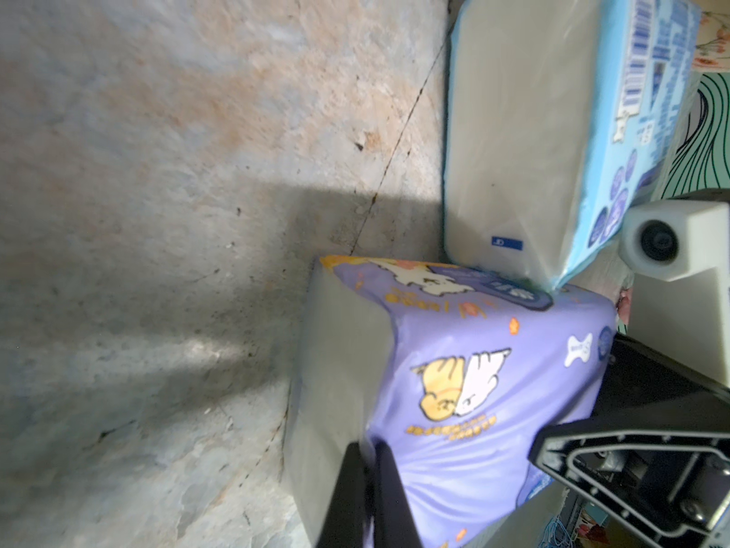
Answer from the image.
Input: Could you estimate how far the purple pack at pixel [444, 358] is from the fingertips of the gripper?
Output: 3.9 cm
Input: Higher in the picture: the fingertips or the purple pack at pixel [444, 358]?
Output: the purple pack at pixel [444, 358]
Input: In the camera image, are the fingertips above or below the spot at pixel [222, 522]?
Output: above
